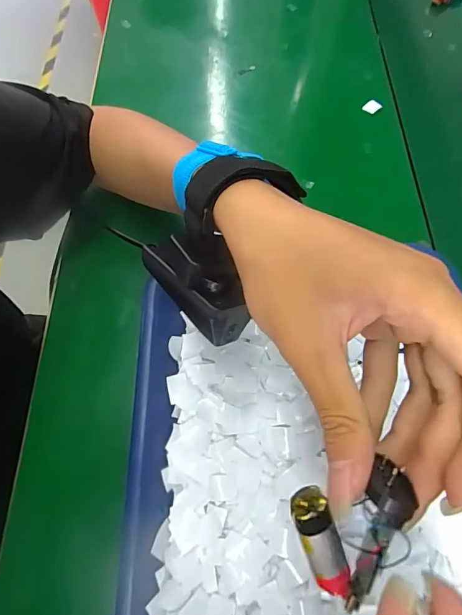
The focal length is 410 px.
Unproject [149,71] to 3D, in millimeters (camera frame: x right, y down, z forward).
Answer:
(-100, -292, 486)

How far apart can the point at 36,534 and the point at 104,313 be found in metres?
0.161

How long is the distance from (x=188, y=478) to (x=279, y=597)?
0.089 meters

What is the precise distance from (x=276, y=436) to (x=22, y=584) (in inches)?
7.49

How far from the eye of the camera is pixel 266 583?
0.279 m

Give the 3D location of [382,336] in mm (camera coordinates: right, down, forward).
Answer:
(69, 12, 185)

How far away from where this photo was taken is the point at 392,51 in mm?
498

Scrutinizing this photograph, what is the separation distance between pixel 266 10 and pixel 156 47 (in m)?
0.157

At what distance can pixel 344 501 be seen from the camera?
0.148 metres

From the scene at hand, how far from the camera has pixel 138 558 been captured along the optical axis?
283mm

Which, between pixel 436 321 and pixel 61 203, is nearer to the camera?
pixel 436 321

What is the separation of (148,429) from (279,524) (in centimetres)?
10.9

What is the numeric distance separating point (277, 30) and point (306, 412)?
1.510 feet

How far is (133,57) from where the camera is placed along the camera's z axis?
1.580 ft

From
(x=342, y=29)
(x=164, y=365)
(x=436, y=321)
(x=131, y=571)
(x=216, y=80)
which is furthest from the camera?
(x=342, y=29)

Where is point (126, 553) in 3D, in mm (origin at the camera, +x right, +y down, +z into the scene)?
(-63, 150, 285)

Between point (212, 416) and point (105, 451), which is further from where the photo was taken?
point (105, 451)

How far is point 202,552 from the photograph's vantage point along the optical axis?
28.7cm

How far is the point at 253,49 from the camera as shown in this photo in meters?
0.465

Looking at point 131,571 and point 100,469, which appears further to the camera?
point 100,469

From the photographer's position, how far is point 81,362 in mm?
362

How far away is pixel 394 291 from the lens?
5.33 inches

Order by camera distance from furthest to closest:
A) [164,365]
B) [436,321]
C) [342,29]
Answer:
[342,29] > [164,365] > [436,321]
